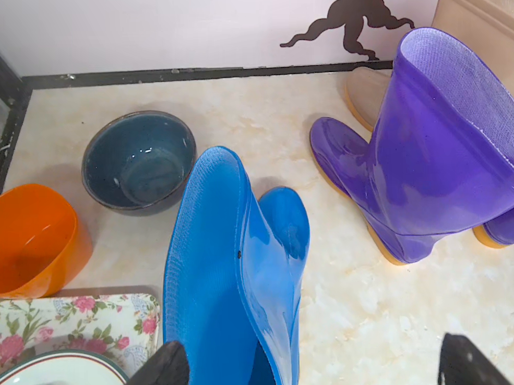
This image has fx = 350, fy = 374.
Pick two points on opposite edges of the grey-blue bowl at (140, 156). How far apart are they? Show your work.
Physical span ≈ 13.5 cm
Edge pixels: (118, 210), (158, 111)
Span in pixels = √((158 - 118)² + (210 - 111)²) = 107 px
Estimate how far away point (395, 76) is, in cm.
30.9
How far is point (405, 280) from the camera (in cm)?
47.4
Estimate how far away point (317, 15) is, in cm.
60.3
